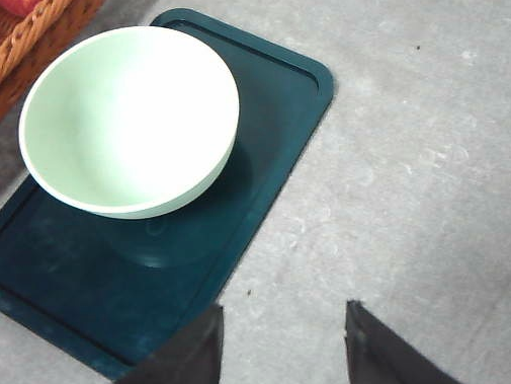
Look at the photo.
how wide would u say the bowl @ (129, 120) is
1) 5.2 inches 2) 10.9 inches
1)
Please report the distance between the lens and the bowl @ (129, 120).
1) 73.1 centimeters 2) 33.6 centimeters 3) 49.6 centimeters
2)
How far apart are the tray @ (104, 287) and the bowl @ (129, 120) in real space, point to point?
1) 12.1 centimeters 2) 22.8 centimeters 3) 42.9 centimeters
1)
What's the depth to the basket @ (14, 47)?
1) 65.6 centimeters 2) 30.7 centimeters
2)
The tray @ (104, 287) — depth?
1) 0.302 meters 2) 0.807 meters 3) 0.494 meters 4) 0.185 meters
1)
